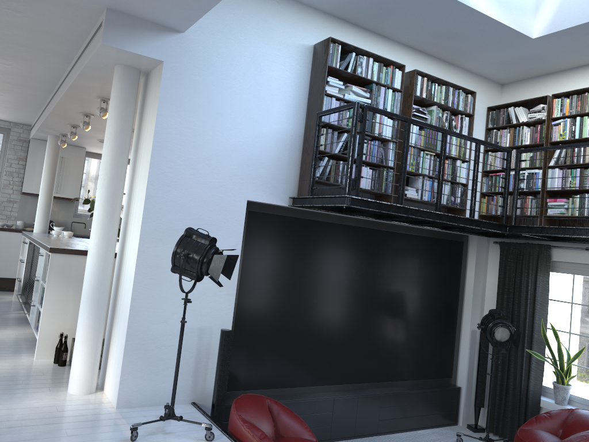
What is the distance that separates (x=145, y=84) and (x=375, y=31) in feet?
8.57

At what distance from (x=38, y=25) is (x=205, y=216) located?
2415mm

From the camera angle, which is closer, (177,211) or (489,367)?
(177,211)

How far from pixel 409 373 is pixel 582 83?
158 inches

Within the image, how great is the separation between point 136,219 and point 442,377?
4345 millimetres

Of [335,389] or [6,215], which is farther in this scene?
[6,215]

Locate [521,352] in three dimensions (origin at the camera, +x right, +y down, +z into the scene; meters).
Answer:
(2.70, 1.81, 6.06)

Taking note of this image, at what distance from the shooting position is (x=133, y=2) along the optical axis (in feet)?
13.4

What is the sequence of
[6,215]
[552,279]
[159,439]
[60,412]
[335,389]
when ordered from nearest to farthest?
[159,439] < [60,412] < [335,389] < [552,279] < [6,215]

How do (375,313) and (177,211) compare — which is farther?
(375,313)

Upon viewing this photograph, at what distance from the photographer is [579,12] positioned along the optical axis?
507 cm

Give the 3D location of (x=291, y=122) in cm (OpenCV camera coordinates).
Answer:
(-3, -80, 519)

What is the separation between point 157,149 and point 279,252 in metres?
1.62

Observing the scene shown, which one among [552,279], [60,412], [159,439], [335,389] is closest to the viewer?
[159,439]

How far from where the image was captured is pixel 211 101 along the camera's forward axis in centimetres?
474

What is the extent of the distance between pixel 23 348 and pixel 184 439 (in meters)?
3.06

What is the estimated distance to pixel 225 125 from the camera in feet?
15.8

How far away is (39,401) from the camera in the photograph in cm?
424

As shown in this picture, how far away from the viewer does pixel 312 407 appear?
5.34m

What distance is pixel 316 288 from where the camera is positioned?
5.47 metres

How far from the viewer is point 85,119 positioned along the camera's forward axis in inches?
297

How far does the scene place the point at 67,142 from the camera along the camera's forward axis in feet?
33.1

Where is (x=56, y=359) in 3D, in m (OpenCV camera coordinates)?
(-2.50, 1.67, 5.36)
